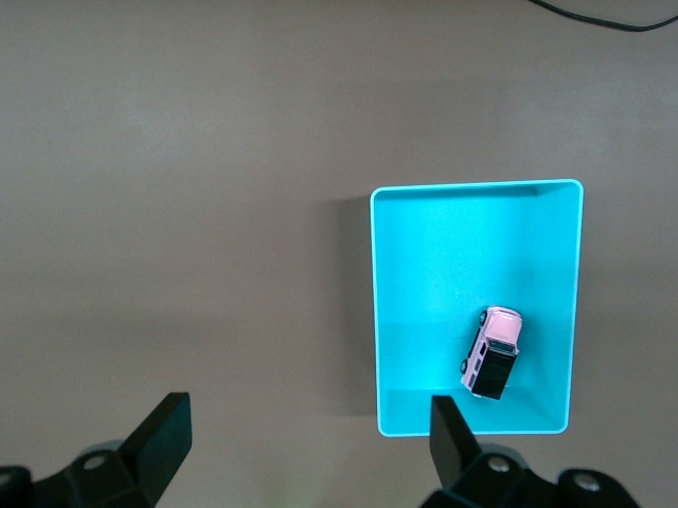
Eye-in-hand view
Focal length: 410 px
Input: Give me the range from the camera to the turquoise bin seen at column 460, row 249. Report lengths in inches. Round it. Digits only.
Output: 23
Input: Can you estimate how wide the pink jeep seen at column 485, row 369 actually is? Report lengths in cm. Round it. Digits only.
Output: 6
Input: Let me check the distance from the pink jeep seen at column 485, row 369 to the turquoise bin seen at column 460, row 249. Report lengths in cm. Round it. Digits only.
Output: 17
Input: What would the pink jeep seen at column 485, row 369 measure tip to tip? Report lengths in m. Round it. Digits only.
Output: 0.13
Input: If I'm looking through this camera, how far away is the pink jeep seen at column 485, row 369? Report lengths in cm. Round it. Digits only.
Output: 55
